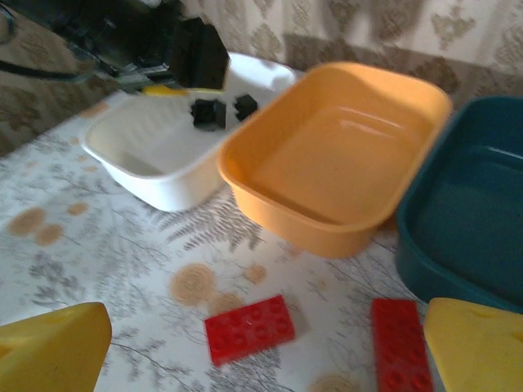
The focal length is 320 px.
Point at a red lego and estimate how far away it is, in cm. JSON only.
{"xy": [249, 329], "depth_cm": 23.4}
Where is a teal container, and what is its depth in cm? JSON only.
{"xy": [470, 205], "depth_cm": 31.3}
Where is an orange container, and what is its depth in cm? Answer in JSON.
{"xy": [335, 156], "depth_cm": 37.4}
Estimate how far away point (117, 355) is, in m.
0.25
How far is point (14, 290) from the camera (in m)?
0.29
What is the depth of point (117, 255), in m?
0.31
